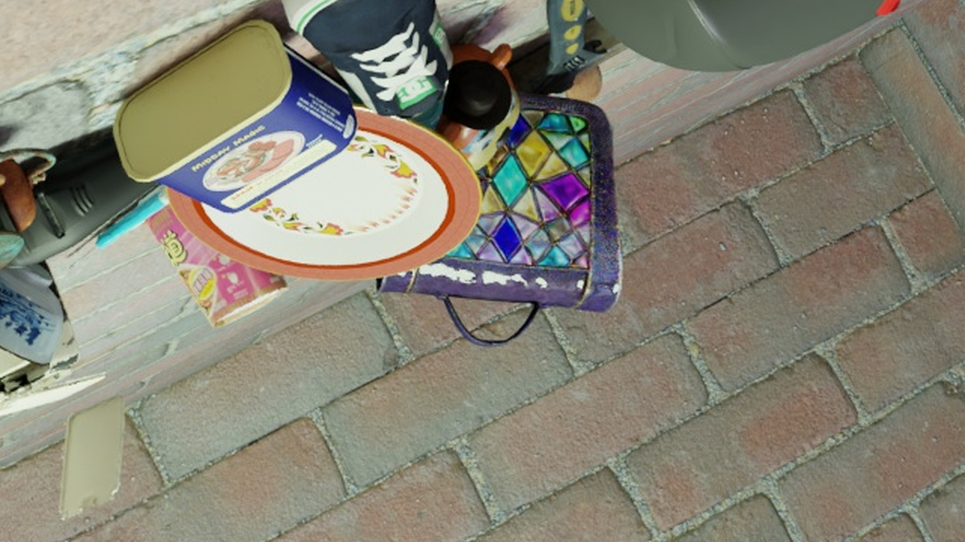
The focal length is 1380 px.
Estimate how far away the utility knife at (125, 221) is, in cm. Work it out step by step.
Opposite edges: (94, 247), (166, 193)
Real size across the view ≈ 7.1 cm
Size in pixels = √((166 - 94)² + (247 - 193)²) = 90 px
Distance from the camera = focal length · real size / size in pixels = 1380 · 7.1 / 90 = 108.9 cm
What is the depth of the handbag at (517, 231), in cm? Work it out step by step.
Opposite edges: (528, 94), (530, 318)
Real size across the view ≈ 20.2 cm
Size in pixels = √((530 - 528)² + (318 - 94)²) = 224 px
Distance from the camera = focal length · real size / size in pixels = 1380 · 20.2 / 224 = 124.4 cm
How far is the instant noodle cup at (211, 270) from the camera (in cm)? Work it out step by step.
Opposite edges: (148, 219), (276, 297)
Real size across the view ≈ 12.2 cm
Size in pixels = √((276 - 148)² + (297 - 219)²) = 150 px
Distance from the camera = focal length · real size / size in pixels = 1380 · 12.2 / 150 = 112.2 cm
